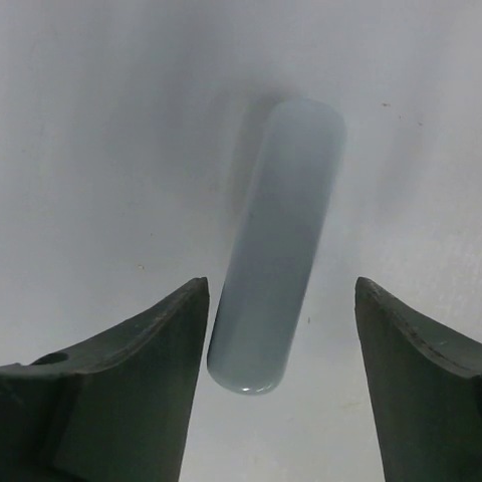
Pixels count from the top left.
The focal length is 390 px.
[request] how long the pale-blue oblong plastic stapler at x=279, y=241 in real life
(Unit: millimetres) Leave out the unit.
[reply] 116
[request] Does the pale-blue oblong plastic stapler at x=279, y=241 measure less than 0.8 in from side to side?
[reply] no
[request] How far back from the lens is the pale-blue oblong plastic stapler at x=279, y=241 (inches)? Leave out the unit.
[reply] 5.6
